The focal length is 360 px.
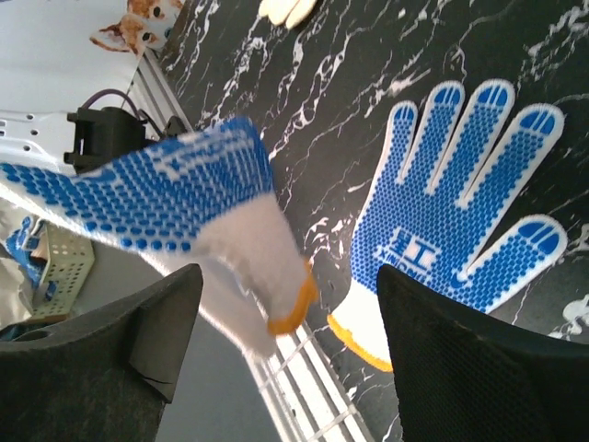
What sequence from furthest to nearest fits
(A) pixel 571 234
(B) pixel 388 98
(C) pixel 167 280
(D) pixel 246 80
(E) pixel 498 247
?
(D) pixel 246 80 → (B) pixel 388 98 → (E) pixel 498 247 → (A) pixel 571 234 → (C) pixel 167 280

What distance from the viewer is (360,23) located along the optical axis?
0.339 meters

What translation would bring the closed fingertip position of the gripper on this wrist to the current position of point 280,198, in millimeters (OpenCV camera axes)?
(-14, -48, 238)

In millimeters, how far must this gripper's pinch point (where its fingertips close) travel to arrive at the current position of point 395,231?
162

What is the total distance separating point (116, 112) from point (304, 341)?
32.7cm

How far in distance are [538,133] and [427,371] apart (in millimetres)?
204

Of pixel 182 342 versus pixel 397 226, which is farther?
pixel 397 226

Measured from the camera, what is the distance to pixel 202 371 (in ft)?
1.461

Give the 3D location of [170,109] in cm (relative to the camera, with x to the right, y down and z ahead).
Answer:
(-20.1, -18.7, 57.9)

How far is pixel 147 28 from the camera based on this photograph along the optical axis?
0.650 m

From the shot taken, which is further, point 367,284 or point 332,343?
point 332,343

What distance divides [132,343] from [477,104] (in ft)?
0.865

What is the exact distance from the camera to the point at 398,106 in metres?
0.293

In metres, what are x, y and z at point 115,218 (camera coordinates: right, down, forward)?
(-0.052, -0.002, 0.105)

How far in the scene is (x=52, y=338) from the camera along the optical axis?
7.1cm

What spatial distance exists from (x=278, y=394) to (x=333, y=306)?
0.111 meters

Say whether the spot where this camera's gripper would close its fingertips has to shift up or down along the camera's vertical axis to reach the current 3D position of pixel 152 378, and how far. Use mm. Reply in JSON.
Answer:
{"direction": "down", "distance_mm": 22}

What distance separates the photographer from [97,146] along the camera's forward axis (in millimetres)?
397

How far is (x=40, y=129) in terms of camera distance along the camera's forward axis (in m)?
0.378

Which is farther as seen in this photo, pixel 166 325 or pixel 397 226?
pixel 397 226

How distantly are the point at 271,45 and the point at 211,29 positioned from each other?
0.155 m

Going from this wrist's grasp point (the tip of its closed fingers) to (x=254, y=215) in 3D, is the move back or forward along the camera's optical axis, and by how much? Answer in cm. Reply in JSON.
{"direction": "back", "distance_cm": 1.9}

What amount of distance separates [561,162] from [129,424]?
26.0cm

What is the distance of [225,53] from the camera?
1.607 ft

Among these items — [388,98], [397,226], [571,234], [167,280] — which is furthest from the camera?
[388,98]

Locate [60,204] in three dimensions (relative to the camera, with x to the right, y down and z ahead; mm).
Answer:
(-68, -6, 104)

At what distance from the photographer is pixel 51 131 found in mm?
382
